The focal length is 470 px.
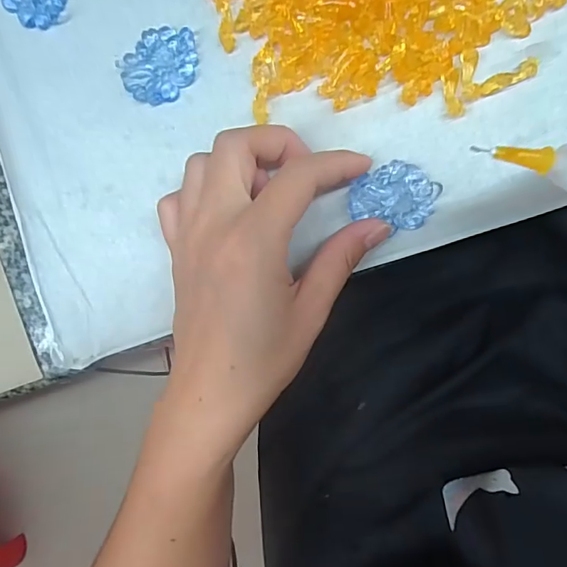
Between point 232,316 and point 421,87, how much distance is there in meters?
0.128

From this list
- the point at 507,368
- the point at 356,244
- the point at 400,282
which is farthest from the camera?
the point at 400,282

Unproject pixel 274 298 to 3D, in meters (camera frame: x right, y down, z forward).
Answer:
(-0.003, 0.006, 0.174)

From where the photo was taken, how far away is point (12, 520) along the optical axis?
3.759 ft

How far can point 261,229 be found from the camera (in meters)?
0.170

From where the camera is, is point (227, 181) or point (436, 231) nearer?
point (227, 181)

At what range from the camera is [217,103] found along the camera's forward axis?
0.729 ft

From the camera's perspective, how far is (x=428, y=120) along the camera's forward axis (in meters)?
0.206

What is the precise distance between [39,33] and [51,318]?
139mm

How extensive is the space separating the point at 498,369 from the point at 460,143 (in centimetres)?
15.7

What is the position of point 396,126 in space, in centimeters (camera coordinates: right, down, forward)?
(5.0, -7.0, 20.9)

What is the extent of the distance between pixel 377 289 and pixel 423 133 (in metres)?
0.136

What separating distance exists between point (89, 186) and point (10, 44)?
0.255ft

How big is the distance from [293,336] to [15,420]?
122.6cm

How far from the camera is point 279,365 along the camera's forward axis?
181 mm

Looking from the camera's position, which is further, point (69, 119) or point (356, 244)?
point (69, 119)

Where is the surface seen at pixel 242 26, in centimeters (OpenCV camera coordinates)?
(-1.9, -11.7, 21.6)

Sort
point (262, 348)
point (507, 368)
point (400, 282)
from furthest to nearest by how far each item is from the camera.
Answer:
point (400, 282) → point (507, 368) → point (262, 348)

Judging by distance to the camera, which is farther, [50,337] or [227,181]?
[50,337]

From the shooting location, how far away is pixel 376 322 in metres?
0.319

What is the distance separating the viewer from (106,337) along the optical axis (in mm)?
234

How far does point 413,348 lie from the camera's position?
311 mm

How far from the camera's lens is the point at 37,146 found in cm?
23.2
